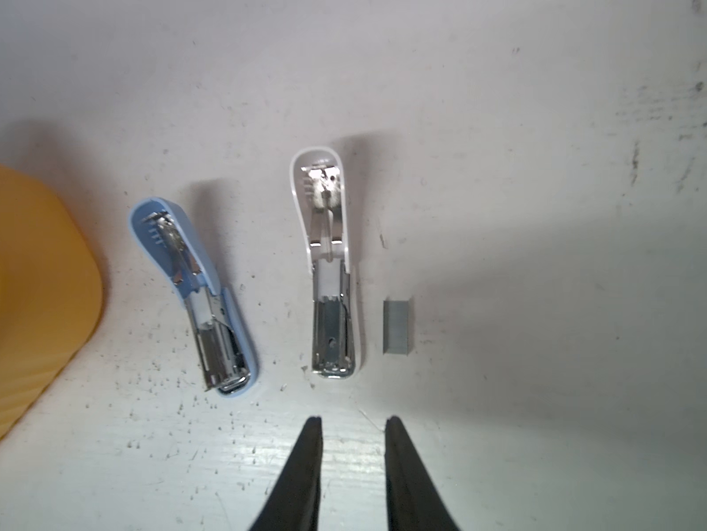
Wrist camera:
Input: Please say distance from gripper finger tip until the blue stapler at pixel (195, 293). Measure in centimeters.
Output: About 12.3 cm.
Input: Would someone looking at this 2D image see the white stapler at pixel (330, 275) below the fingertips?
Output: No.
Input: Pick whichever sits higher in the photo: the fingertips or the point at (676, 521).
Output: The fingertips.
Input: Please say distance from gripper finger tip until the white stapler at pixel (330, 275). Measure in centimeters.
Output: About 7.6 cm.
